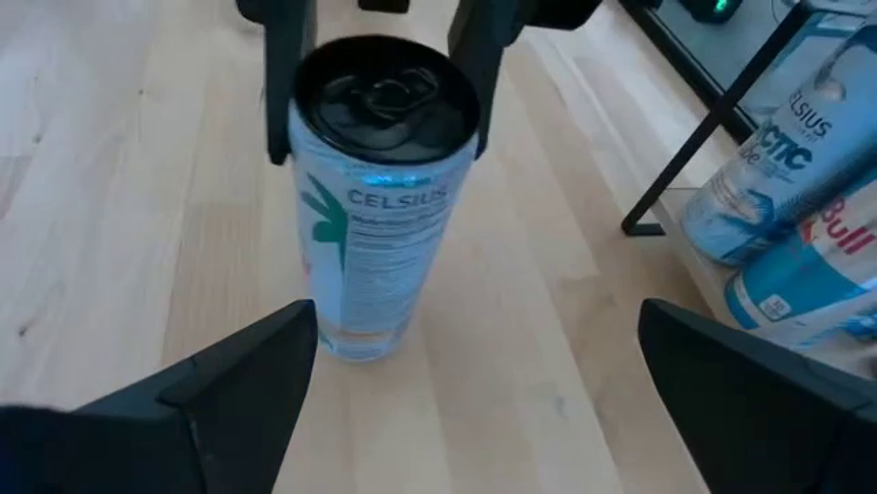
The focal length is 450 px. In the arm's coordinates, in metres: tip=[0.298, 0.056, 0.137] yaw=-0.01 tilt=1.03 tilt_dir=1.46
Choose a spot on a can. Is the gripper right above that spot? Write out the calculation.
Can: pixel (814, 272)
Where the gripper would land: (409, 463)
Offset right in the picture ≈ 0.195 m
Offset up in the picture ≈ 0.076 m
Picture right, in the arm's axes = (cos(yaw), sin(yaw)) = (cos(-0.01), sin(-0.01)) = (1.000, -0.010)
Picture up, in the arm's axes = (-sin(yaw), cos(yaw)) = (0.010, 1.000)
Move = offset right × picture right + offset up × picture up = 0.195 × (1.000, -0.010) + 0.076 × (0.010, 1.000) = (0.196, 0.074) m
New position = tip + move = (0.298, 0.056) + (0.196, 0.074) = (0.494, 0.130) m
Length of the move = √(0.196² + 0.074²) = 0.210 m
Lined up (within 0.02 m)? 0.210 ≥ 0.02, so no
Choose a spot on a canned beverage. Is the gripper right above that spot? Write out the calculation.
Canned beverage: pixel (385, 100)
Where the gripper would land: (409, 463)
Offset right in the picture ≈ -0.029 m
Offset up in the picture ≈ 0.060 m
Picture right, in the arm's axes = (cos(yaw), sin(yaw)) = (cos(-0.01), sin(-0.01)) = (1.000, -0.010)
Picture up, in the arm's axes = (-sin(yaw), cos(yaw)) = (0.010, 1.000)
Move = offset right × picture right + offset up × picture up = -0.029 × (1.000, -0.010) + 0.060 × (0.010, 1.000) = (-0.028, 0.060) m
New position = tip + move = (0.298, 0.056) + (-0.028, 0.060) = (0.270, 0.116) m
Length of the move = √((-0.028)² + 0.060²) = 0.066 m
Lined up (within 0.02 m)? 0.066 ≥ 0.02, so no
